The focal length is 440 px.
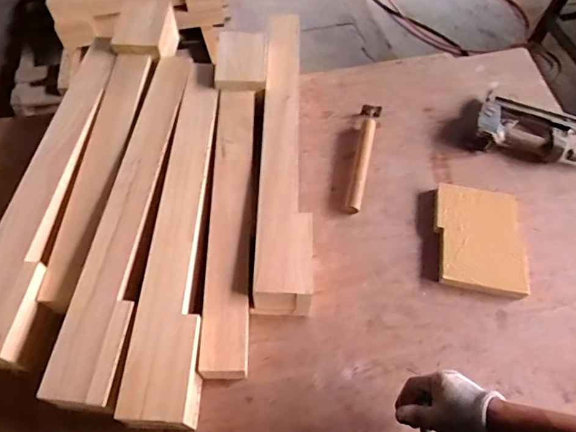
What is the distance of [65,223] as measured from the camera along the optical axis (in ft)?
2.583

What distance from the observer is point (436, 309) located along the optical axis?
808mm

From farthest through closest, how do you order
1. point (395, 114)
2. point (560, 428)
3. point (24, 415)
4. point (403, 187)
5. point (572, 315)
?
1. point (395, 114)
2. point (403, 187)
3. point (572, 315)
4. point (24, 415)
5. point (560, 428)

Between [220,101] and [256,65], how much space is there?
4.75 inches

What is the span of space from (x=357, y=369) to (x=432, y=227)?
1.078 ft

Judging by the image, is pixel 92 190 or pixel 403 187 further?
pixel 403 187

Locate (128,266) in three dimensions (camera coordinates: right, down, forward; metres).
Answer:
(-0.270, 0.085, 0.736)

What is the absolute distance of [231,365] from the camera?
67.7 centimetres

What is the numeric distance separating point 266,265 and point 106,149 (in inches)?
15.80

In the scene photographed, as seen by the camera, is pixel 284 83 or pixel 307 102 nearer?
pixel 284 83

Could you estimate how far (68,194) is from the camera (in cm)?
80.7

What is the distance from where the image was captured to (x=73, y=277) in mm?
756

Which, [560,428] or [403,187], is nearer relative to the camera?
[560,428]

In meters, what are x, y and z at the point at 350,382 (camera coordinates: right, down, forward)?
(0.106, 0.282, 0.741)

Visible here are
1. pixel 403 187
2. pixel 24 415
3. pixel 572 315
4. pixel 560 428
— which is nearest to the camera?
pixel 560 428

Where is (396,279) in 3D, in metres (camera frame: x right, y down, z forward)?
(0.209, 0.122, 0.841)

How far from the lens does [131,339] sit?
0.667m

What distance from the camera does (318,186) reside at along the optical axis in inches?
37.54

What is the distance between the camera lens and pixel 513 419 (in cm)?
53.0

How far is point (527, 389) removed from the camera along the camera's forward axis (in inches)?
28.89

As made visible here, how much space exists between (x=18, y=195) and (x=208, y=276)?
1.288ft

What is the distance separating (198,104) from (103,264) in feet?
1.287

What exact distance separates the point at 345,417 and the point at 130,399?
33.8 centimetres
